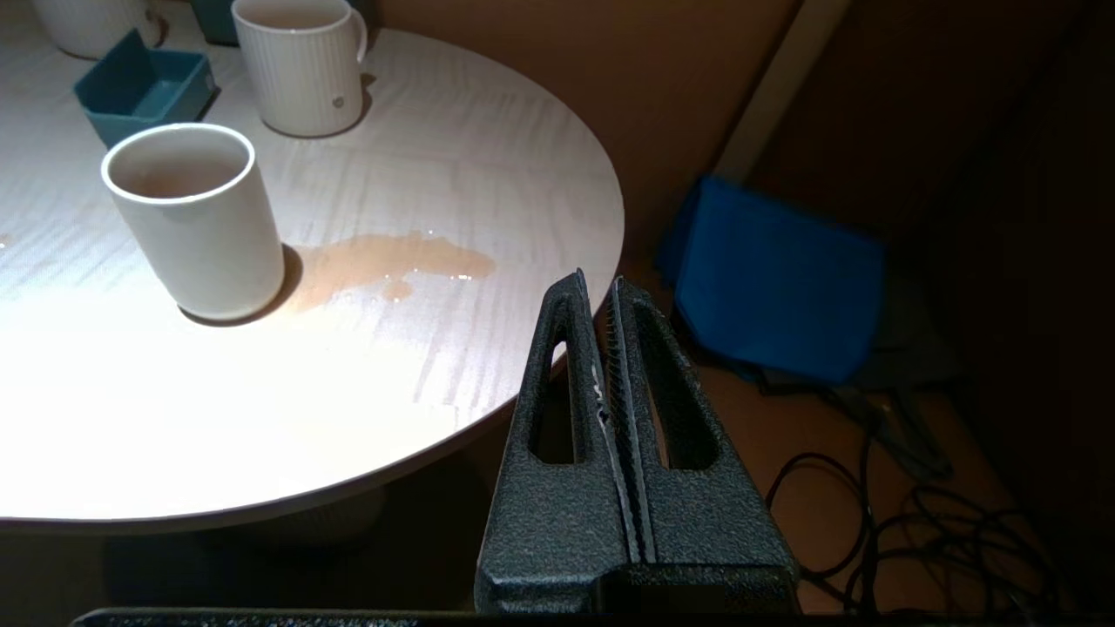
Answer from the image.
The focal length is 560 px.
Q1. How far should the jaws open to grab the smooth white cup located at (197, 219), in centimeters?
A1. approximately 7.3cm

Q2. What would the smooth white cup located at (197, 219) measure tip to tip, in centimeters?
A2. approximately 12.0cm

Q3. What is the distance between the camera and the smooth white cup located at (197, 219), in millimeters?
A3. approximately 292mm

